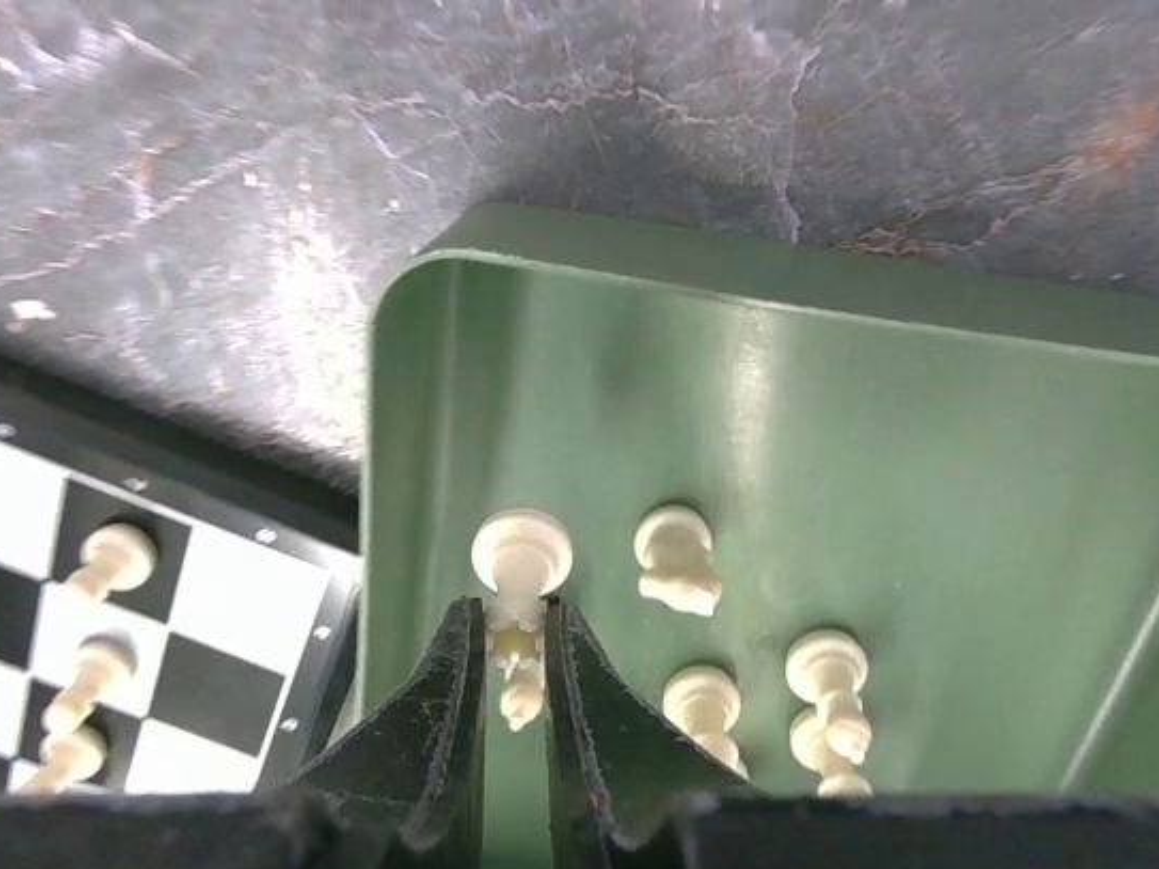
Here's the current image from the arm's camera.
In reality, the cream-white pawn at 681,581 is 1.6 centimetres wide.
